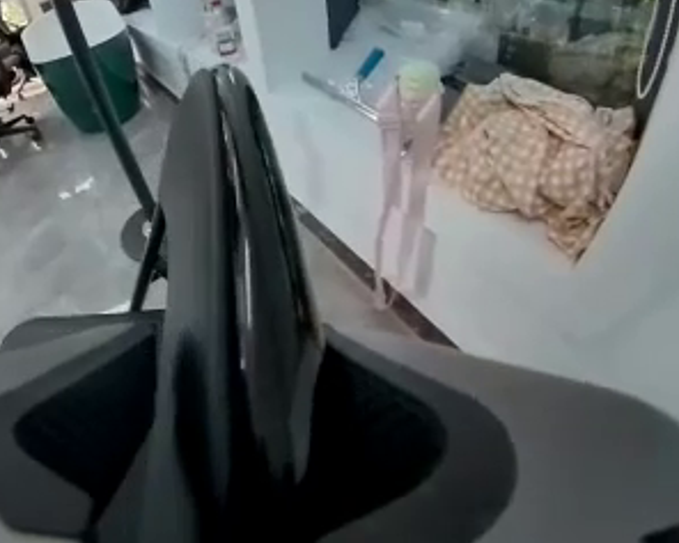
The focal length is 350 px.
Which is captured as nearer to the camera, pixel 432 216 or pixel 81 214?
pixel 432 216

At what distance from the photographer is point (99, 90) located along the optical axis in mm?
645

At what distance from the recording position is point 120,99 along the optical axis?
1483 millimetres

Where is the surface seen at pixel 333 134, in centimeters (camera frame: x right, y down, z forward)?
(-0.2, -30.2, 74.9)

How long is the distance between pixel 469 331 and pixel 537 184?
37.0 centimetres

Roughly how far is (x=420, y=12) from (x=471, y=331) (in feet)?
2.446

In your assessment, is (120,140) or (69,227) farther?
(69,227)

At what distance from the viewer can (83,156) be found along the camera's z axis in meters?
1.386

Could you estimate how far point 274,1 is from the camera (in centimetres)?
64.9

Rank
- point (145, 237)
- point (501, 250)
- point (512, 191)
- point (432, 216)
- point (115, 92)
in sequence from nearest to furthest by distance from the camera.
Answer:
point (512, 191)
point (501, 250)
point (432, 216)
point (145, 237)
point (115, 92)

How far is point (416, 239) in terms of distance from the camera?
73.9 centimetres

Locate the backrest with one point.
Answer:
(223, 244)

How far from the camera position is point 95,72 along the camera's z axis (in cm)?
60.7

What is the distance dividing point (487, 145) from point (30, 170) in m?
2.046

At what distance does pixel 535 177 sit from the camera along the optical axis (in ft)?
1.575

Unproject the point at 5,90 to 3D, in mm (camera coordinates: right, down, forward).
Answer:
(-1924, -952, 1214)

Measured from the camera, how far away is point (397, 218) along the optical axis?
73.2 centimetres

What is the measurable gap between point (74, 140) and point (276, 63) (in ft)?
4.972
